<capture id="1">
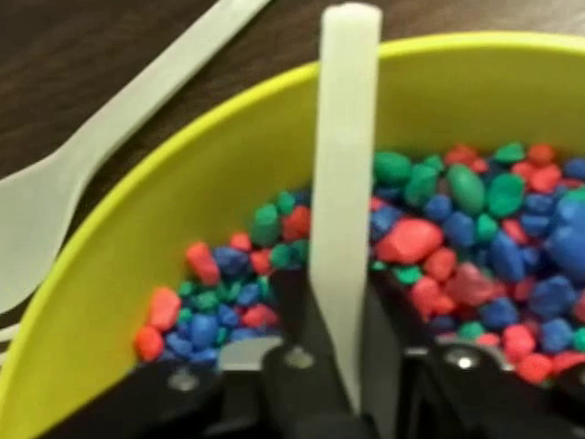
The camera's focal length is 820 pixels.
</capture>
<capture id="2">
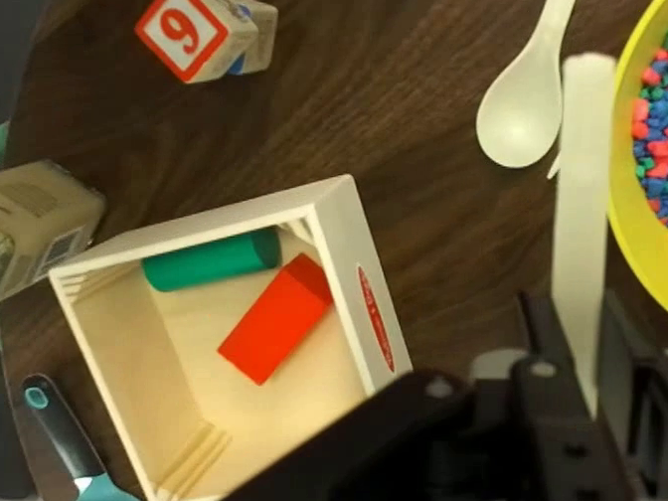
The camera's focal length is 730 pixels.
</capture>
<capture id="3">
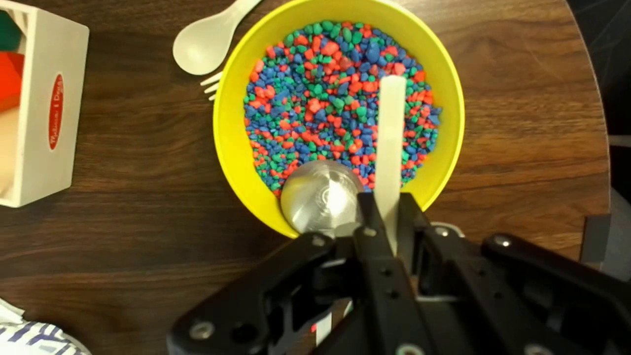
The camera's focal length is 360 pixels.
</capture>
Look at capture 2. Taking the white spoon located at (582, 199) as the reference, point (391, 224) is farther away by 207 mm.
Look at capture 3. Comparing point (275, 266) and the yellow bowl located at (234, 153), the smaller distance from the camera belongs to point (275, 266).
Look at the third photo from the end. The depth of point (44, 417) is 181 mm.
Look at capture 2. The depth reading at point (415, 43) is 333 mm.
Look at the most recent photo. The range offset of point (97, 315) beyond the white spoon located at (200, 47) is 47 mm.
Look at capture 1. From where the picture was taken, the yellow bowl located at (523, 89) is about 181 mm away.
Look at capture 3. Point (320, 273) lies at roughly 116 mm from the camera.
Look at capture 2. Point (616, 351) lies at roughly 142 mm from the camera.
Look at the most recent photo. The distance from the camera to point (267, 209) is 266 mm.
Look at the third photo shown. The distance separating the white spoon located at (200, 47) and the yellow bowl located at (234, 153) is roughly 94 mm.
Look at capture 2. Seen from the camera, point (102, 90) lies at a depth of 384 mm.
